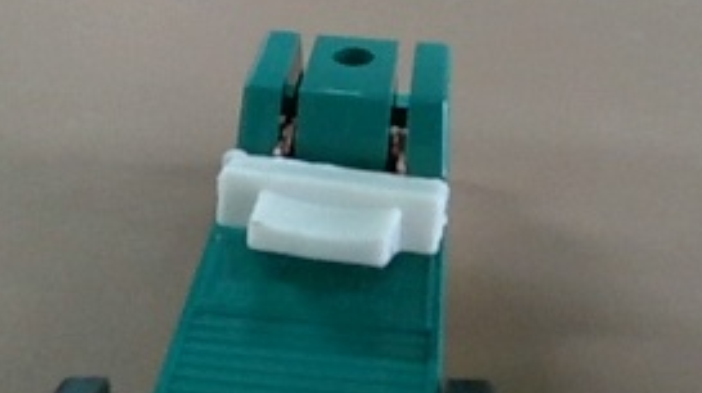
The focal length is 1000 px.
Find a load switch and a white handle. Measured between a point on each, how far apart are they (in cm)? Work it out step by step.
Load switch: pixel (315, 319), depth ≈ 16.2 cm
White handle: pixel (338, 209), depth ≈ 16.3 cm
Difference in the image plane ≈ 1.8 cm
Depth difference = 16.3 - 16.2 = 0.1 cm
Distance = √(difference in the image plane² + depth difference²) = √(1.8² + 0.1²) = 1.8 cm
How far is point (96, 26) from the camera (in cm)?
33.2
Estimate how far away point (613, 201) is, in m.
0.250
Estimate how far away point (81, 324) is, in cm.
20.3
